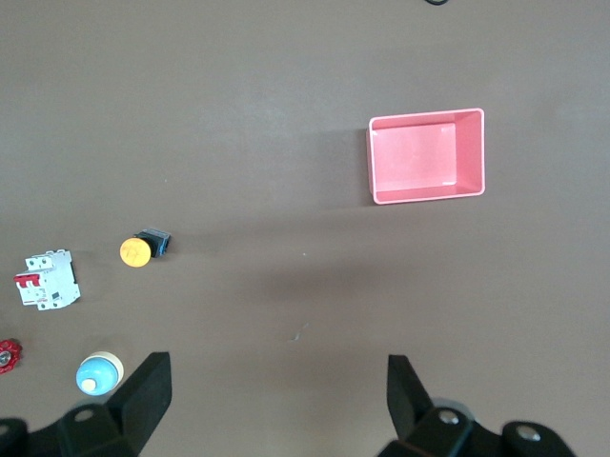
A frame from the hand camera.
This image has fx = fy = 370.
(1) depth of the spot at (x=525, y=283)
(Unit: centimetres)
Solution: 56.8 cm
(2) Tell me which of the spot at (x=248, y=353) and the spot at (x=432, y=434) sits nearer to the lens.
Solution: The spot at (x=432, y=434)
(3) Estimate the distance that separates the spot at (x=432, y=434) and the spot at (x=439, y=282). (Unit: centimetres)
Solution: 49.9 cm
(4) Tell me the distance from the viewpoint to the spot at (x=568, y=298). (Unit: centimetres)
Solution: 57.3 cm
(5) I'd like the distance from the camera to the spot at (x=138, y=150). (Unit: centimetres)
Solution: 52.6 cm
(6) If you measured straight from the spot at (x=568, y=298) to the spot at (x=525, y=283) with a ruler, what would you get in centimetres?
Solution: 7.5 cm
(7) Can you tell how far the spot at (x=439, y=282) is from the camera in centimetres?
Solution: 56.6 cm
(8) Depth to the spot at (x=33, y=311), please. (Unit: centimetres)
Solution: 56.8 cm
